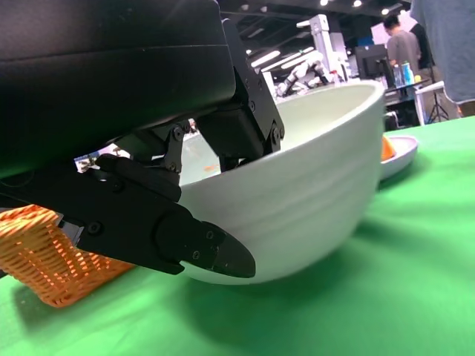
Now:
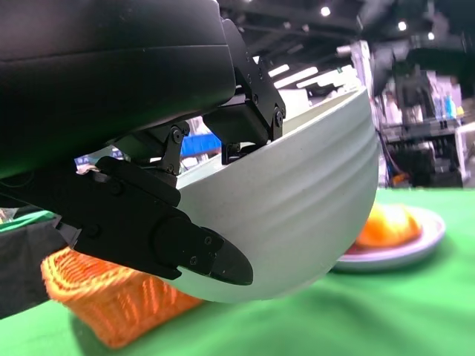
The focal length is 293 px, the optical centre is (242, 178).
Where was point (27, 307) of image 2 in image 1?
out of view
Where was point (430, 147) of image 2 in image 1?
[393, 115]
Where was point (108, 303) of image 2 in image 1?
[42, 251]
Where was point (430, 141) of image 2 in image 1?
[393, 111]
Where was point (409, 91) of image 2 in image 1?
[369, 62]
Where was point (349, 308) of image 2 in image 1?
hidden
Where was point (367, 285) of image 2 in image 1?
hidden
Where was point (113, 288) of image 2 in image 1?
[43, 229]
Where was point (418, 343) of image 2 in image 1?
[405, 234]
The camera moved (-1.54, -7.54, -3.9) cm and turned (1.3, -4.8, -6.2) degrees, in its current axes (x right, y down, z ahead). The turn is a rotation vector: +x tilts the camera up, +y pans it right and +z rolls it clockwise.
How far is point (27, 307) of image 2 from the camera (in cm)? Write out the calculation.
Match in image 1: out of view, so can't triangulate
Depth by eye ≈ 70.5 cm
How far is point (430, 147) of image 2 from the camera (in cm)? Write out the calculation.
Match in image 1: (393, 115)
Lens distortion: small
Without the rotation = (393, 115) rotated by (-1.3, 4.8, 6.2) degrees = (431, 138)
Disparity in y = 138 - 147 = -9 px, too small to triangulate
Depth by eye ≈ 259.6 cm
